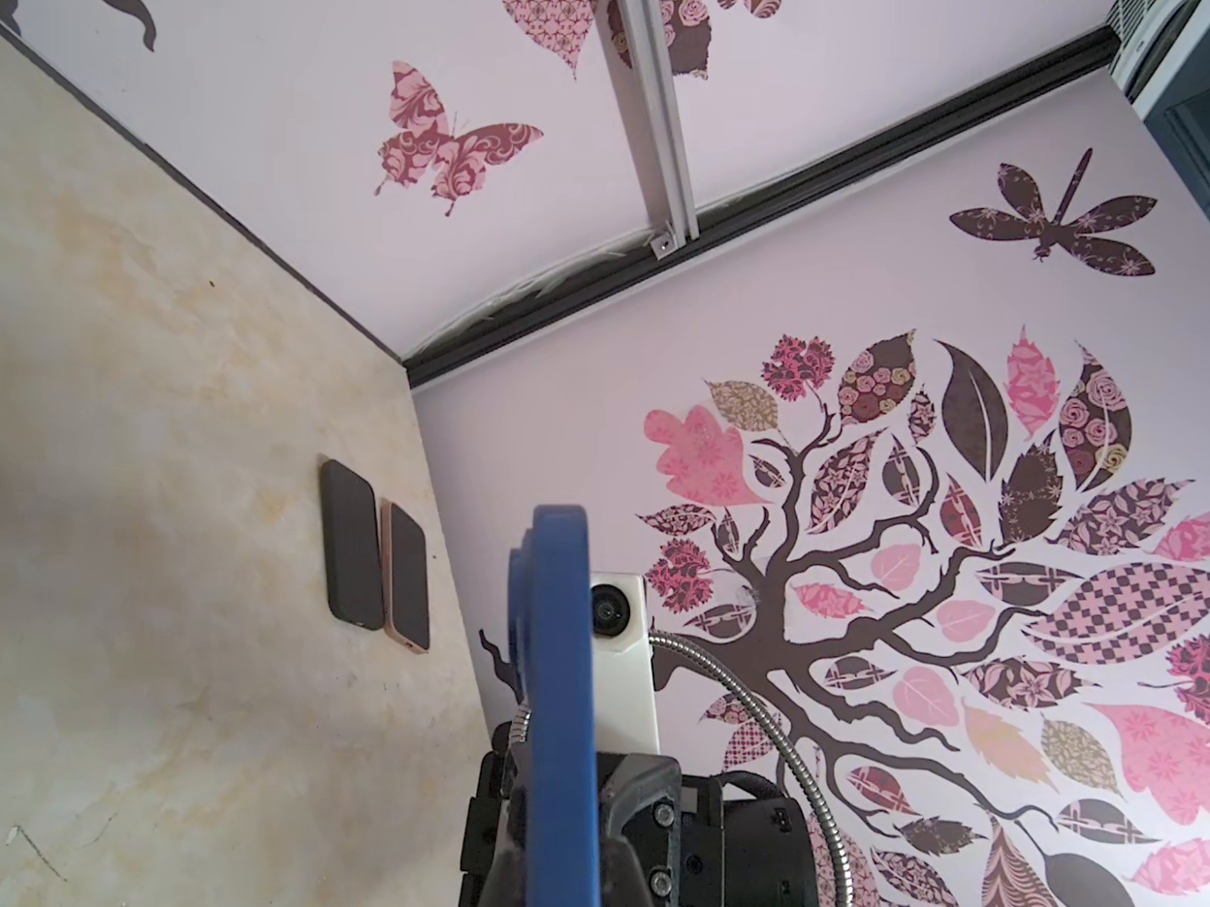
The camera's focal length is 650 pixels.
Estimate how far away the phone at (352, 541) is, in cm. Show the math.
Real span: about 14.9 cm
Endpoints: (347, 468), (358, 625)
Apparent span = sqrt((358 - 347)^2 + (625 - 468)^2) = 157 px
Distance = focal length * real span / apparent span = 650 * 14.9 / 157 = 61.7 cm
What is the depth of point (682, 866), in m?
0.25
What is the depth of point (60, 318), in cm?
39.8
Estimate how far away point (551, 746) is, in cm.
7.5
